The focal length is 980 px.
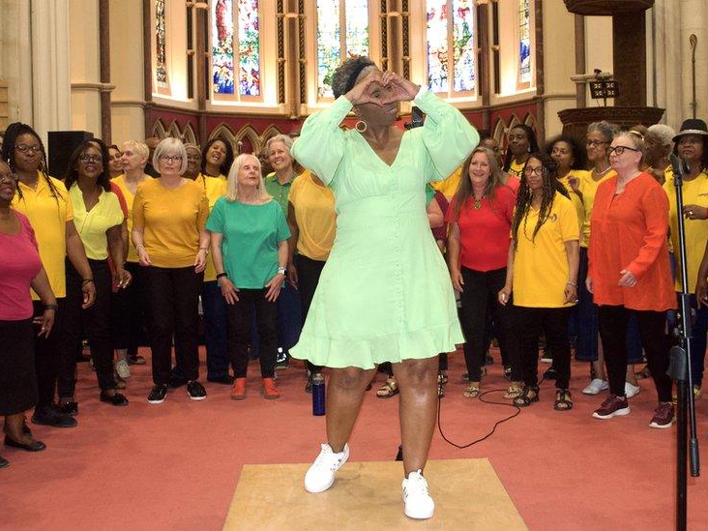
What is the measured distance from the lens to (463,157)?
10.7 feet

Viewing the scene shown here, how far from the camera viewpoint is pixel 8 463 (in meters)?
4.52

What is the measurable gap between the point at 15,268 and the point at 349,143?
189 cm

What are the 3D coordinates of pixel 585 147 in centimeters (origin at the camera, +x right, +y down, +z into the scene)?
(162, -82, 686)

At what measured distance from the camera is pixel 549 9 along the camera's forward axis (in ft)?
55.5

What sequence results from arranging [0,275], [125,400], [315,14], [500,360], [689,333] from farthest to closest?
[315,14] > [500,360] > [125,400] > [0,275] > [689,333]

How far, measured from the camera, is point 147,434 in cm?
509

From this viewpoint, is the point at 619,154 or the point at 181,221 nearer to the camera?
the point at 619,154

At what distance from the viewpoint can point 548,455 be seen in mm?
4505

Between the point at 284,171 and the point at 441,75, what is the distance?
14286 mm

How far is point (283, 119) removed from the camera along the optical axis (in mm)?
20559

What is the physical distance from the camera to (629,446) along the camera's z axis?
15.2ft

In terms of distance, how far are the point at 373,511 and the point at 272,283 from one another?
287 cm

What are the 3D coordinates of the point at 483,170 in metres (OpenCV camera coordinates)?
(0.75, -0.55, 5.72)

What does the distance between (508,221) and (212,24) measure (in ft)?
50.3

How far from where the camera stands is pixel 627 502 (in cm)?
378

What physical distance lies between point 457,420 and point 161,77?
576 inches

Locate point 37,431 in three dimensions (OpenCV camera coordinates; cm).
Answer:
(-167, 88, 520)

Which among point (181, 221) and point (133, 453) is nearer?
point (133, 453)

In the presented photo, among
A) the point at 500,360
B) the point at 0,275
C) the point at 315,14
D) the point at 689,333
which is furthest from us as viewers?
the point at 315,14

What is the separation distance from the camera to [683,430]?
285 centimetres

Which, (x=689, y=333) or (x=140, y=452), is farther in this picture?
(x=140, y=452)

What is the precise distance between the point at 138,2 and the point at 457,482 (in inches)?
592
